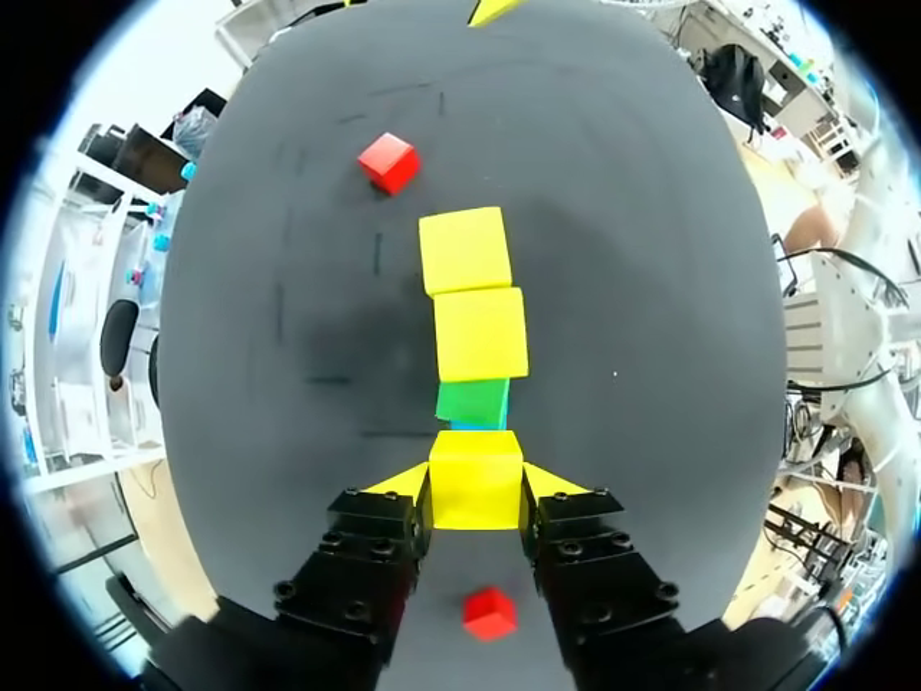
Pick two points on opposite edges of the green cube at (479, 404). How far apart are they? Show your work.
Actual size ≈ 3.1 cm
Edges: (438, 404), (508, 404)
Apparent size = 508 - 438 = 70 px
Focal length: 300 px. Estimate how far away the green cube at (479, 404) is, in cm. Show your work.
Depth = focal length × actual size / apparent size = 300 × 3.1 / 70 = 13.3 cm
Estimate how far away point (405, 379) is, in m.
0.192
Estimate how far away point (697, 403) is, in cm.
18.4
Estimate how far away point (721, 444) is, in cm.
18.1
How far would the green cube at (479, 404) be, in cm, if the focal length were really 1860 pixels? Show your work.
Depth = focal length × actual size / apparent size = 1860 × 3.1 / 70 = 82.4 cm
